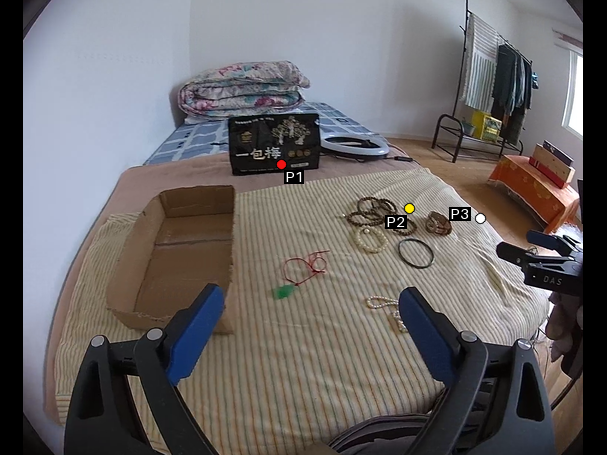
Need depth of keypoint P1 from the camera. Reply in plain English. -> Around 0.57m.
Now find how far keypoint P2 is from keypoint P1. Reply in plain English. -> 0.33m or so.
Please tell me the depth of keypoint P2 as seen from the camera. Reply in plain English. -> 0.46m, roughly.
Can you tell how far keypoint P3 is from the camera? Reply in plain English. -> I'd say 0.45m.
